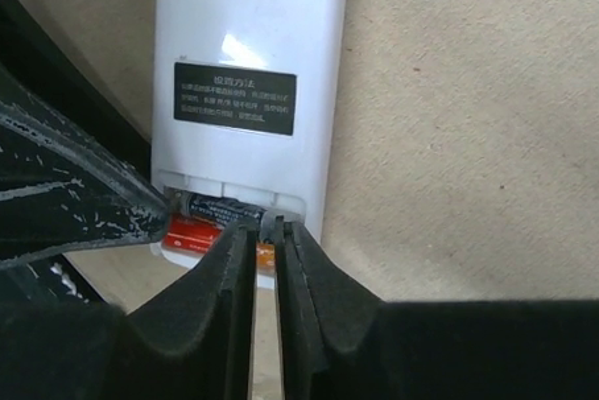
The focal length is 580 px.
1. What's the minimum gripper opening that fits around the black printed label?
16 millimeters.
